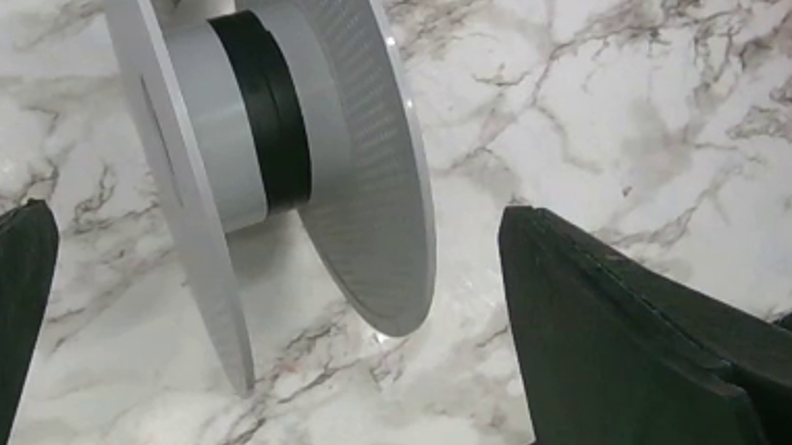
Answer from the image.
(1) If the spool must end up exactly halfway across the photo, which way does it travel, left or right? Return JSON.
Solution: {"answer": "right"}
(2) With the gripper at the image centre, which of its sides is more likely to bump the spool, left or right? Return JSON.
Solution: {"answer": "left"}
